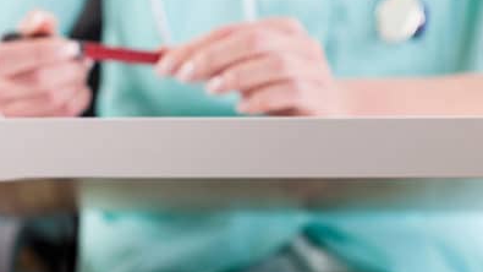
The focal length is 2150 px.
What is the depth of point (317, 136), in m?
1.42
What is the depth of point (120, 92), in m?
2.10
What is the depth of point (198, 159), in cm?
143.0
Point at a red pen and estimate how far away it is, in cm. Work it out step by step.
Position in the image: (104, 52)
Edges: (0, 38), (159, 59)
Apparent size = √((159 − 0)² + (59 − 38)²) = 160 px
Actual size ≈ 13.0 cm
Distance from the camera = focal length × actual size ÷ apparent size = 2150 × 13.0 ÷ 160 = 174.7 cm
